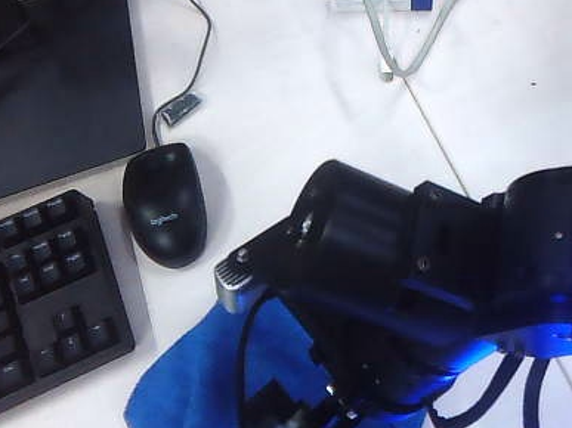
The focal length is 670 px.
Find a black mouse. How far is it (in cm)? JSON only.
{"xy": [164, 204], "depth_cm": 52.4}
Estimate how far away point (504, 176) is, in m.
0.546
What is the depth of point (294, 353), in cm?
48.7
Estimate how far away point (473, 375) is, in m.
0.474
